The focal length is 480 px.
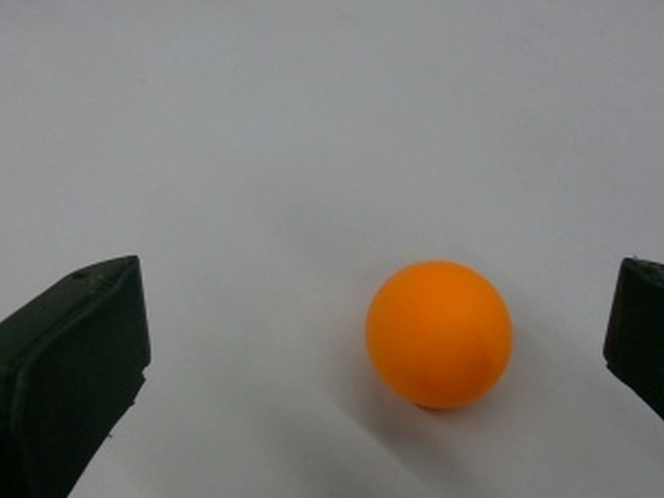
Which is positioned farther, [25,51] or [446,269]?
[25,51]

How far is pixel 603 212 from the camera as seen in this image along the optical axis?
0.18 meters

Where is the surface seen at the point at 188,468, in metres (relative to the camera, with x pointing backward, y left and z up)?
(-0.130, 0.039, -0.060)

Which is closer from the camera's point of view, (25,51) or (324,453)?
(324,453)

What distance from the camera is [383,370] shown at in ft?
0.42

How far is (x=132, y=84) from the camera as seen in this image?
21.0 centimetres

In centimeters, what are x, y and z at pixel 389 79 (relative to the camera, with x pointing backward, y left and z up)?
(-21.6, -2.7, 7.8)

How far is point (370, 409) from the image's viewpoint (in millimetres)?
139

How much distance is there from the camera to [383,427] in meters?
0.14

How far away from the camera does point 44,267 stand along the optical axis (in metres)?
0.16

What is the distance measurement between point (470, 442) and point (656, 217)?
116 millimetres

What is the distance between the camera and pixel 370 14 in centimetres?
24.3

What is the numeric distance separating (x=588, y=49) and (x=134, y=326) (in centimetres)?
24.7

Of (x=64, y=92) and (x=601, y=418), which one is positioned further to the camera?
(x=64, y=92)

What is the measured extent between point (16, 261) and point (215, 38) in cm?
13.6

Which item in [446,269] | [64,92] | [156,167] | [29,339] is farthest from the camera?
[64,92]

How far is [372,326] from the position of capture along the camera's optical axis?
131 millimetres

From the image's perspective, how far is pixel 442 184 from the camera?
184 millimetres

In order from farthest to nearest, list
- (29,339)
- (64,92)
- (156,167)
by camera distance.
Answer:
(64,92)
(156,167)
(29,339)

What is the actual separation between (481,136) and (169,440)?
16.2 centimetres

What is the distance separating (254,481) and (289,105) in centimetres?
14.7

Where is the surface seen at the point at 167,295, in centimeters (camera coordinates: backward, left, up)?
(-15.6, 5.4, -1.5)

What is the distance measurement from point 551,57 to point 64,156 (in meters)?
0.22
